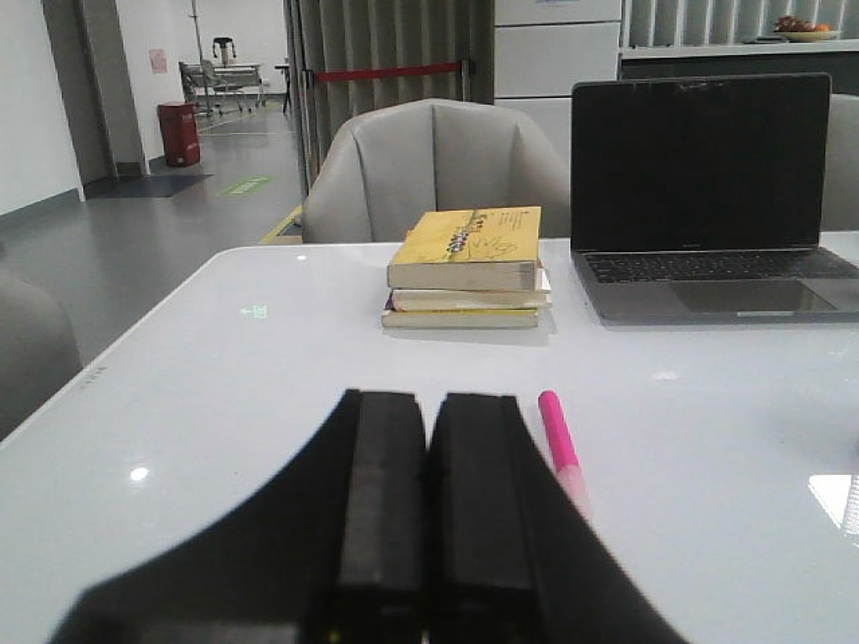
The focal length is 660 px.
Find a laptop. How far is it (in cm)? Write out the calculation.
Location: (695, 175)
Edges: (572, 201), (822, 196)
Apparent size = sqrt((822 - 572)^2 + (201 - 196)^2) = 250 px
True size ≈ 29.8 cm
Distance = focal length * true size / apparent size = 660 * 29.8 / 250 = 78.7 cm
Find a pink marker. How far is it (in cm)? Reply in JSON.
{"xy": [565, 459], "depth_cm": 41.9}
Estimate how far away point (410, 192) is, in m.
1.192
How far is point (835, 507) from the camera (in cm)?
38.7
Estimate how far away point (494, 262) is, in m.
0.626
